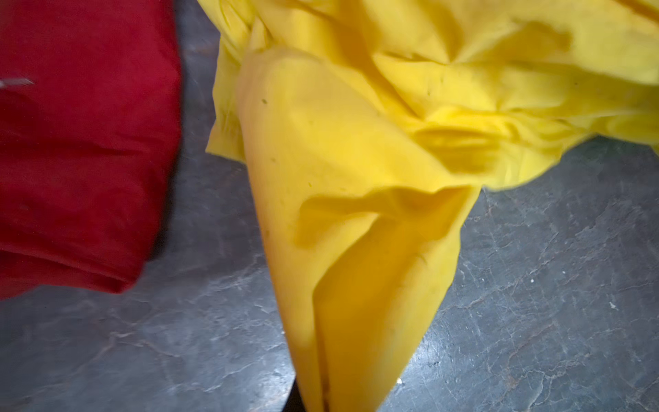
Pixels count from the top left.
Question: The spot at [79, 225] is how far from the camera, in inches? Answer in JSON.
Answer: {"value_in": 5.3}

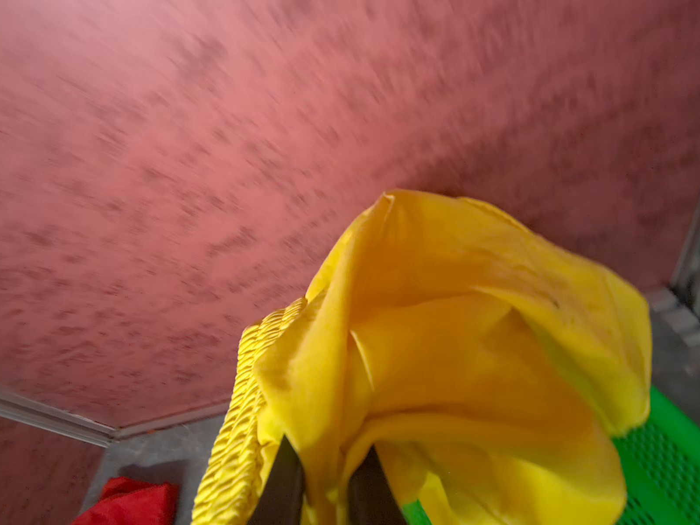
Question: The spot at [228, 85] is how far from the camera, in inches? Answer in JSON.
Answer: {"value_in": 8.5}

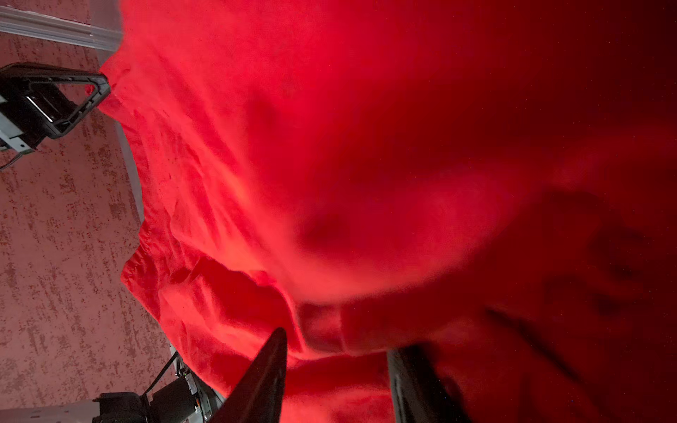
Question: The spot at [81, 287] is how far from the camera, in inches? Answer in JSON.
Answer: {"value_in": 22.3}

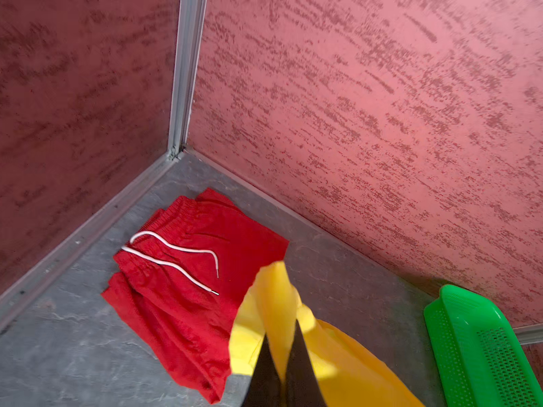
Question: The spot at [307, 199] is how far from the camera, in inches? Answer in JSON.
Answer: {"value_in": 25.8}

